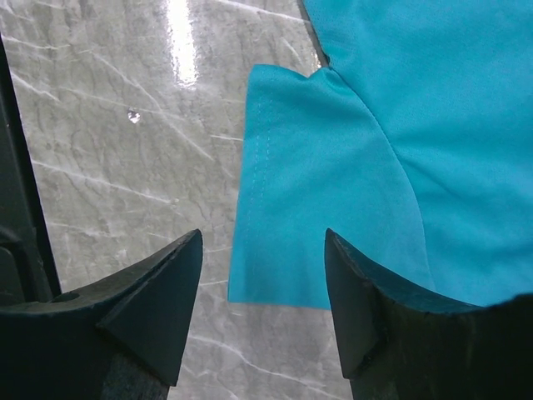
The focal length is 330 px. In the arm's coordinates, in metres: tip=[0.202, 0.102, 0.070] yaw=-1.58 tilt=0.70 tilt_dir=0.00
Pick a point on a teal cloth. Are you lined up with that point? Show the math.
Teal cloth: at (398, 149)
Where the gripper would land if it went straight down: (267, 210)
Gap right in the image ≈ 0.080 m
Gap up in the image ≈ 0.039 m
Image right, in the arm's axes = (cos(yaw), sin(yaw)) = (cos(-1.58), sin(-1.58)) = (-0.009, -1.000)
Image up, in the arm's axes = (-sin(yaw), cos(yaw)) = (1.000, -0.009)
Move = gap right · image right + gap up · image up = 0.080 · (-0.009, -1.000) + 0.039 · (1.000, -0.009) = (0.038, -0.080) m
New position = tip + move = (0.202, 0.102) + (0.038, -0.080) = (0.240, 0.022) m
Length of the move = √(0.038² + (-0.080)²) = 0.089 m
Lined up (within 0.02 m)? 0.089 ≥ 0.02, so no
